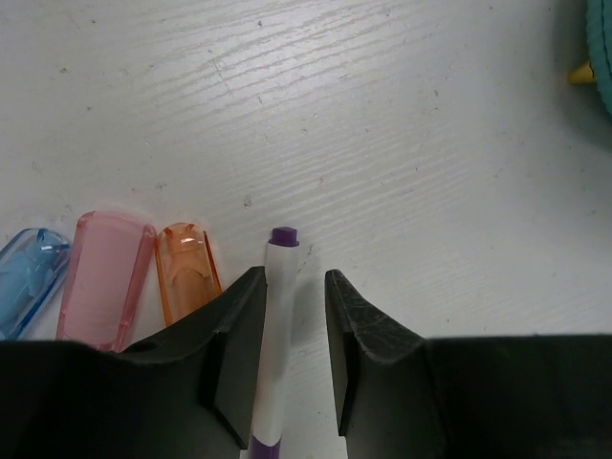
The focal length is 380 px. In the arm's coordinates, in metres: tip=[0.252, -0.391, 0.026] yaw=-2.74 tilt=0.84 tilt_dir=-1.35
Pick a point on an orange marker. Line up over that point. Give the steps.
Orange marker: at (186, 273)
Going straight down, the gripper lands at: (290, 271)
Gap right in the image: about -0.042 m
Gap up in the image: about 0.001 m
Image right, in the arm's axes = (cos(yaw), sin(yaw)) = (cos(-2.74), sin(-2.74)) = (-0.920, -0.391)
Image up, in the arm's axes = (-sin(yaw), cos(yaw)) = (0.391, -0.920)
Move = gap right * image right + gap up * image up = -0.042 * (-0.920, -0.391) + 0.001 * (0.391, -0.920) = (0.039, 0.016) m
Goal = tip + move = (0.252, -0.391) + (0.039, 0.016) = (0.291, -0.375) m
Length of the move = sqrt(0.039^2 + 0.016^2) = 0.042 m
Lined up before the move (within 0.02 m)? 0.042 >= 0.02, so no
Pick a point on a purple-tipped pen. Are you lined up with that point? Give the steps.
Purple-tipped pen: at (277, 330)
Going straight down, the gripper lands at: (290, 271)
Gap right in the image: about -0.006 m
Gap up in the image: about -0.026 m
Image right, in the arm's axes = (cos(yaw), sin(yaw)) = (cos(-2.74), sin(-2.74)) = (-0.920, -0.391)
Image up, in the arm's axes = (-sin(yaw), cos(yaw)) = (0.391, -0.920)
Move = gap right * image right + gap up * image up = -0.006 * (-0.920, -0.391) + (-0.026) * (0.391, -0.920) = (-0.005, 0.026) m
Goal = tip + move = (0.252, -0.391) + (-0.005, 0.026) = (0.247, -0.365) m
Length of the move = sqrt((-0.005)^2 + 0.026^2) = 0.026 m
Lined up (within 0.02 m)? 0.026 >= 0.02, so no
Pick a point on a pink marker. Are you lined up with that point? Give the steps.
Pink marker: at (103, 277)
Going straight down, the gripper lands at: (290, 271)
Gap right in the image: about -0.071 m
Gap up in the image: about 0.001 m
Image right, in the arm's axes = (cos(yaw), sin(yaw)) = (cos(-2.74), sin(-2.74)) = (-0.920, -0.391)
Image up, in the arm's axes = (-sin(yaw), cos(yaw)) = (0.391, -0.920)
Move = gap right * image right + gap up * image up = -0.071 * (-0.920, -0.391) + 0.001 * (0.391, -0.920) = (0.066, 0.027) m
Goal = tip + move = (0.252, -0.391) + (0.066, 0.027) = (0.318, -0.364) m
Length of the move = sqrt(0.066^2 + 0.027^2) = 0.071 m
Lined up (within 0.02 m)? 0.071 >= 0.02, so no
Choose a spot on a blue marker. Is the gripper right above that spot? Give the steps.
Blue marker: at (24, 277)
Going straight down, the gripper lands at: (290, 271)
Gap right in the image: about -0.098 m
Gap up in the image: about 0.002 m
Image right, in the arm's axes = (cos(yaw), sin(yaw)) = (cos(-2.74), sin(-2.74)) = (-0.920, -0.391)
Image up, in the arm's axes = (-sin(yaw), cos(yaw)) = (0.391, -0.920)
Move = gap right * image right + gap up * image up = -0.098 * (-0.920, -0.391) + 0.002 * (0.391, -0.920) = (0.091, 0.036) m
Goal = tip + move = (0.252, -0.391) + (0.091, 0.036) = (0.343, -0.355) m
Length of the move = sqrt(0.091^2 + 0.036^2) = 0.098 m
Lined up (within 0.02 m)? 0.098 >= 0.02, so no
